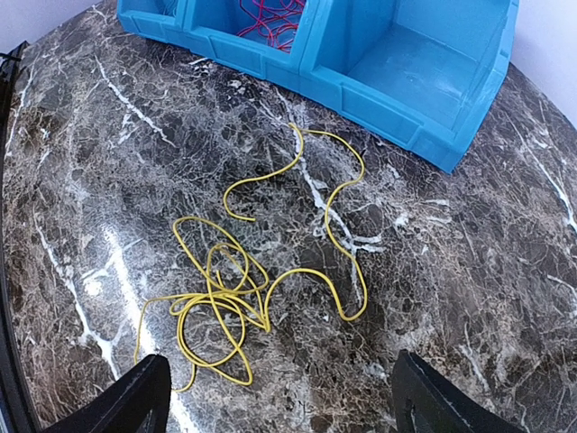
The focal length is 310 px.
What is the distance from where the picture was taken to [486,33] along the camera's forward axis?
10.84 inches

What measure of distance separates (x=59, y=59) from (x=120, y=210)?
15.28 inches

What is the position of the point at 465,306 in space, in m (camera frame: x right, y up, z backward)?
(0.147, -0.070, -0.208)

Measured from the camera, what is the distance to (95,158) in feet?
0.954

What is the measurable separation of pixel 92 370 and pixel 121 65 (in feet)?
1.241

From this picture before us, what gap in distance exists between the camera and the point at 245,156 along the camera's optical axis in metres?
0.275

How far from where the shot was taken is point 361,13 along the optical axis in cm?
25.0

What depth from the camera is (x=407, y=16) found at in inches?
13.01

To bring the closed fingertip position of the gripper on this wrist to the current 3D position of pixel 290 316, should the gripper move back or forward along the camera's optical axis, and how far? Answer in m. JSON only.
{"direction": "forward", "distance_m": 0.123}

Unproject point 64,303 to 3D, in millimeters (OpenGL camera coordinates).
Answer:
(-197, -79, -228)

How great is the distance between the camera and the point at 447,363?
192 millimetres

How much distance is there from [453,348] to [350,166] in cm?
17.4

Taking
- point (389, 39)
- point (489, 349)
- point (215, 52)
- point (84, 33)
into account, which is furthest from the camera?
point (84, 33)

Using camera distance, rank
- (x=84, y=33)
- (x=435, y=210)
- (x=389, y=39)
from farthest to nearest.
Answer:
(x=84, y=33)
(x=389, y=39)
(x=435, y=210)

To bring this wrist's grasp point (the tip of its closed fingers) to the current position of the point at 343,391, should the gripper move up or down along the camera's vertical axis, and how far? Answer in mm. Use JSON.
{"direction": "down", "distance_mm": 71}

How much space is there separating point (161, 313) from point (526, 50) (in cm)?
56.8

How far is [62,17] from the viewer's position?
0.492m

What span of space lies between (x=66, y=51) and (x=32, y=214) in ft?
1.105

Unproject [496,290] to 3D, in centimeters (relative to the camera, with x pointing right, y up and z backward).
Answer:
(18.0, -6.1, -20.9)

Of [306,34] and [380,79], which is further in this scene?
[380,79]

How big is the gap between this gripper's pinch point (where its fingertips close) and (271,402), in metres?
0.126

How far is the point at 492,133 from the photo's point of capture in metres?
0.272

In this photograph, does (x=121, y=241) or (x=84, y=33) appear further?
(x=84, y=33)

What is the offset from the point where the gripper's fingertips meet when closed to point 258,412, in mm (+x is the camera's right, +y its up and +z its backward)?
(-16, -87, -96)

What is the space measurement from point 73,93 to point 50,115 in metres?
0.044

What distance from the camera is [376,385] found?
19.1 centimetres

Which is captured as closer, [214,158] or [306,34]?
[306,34]
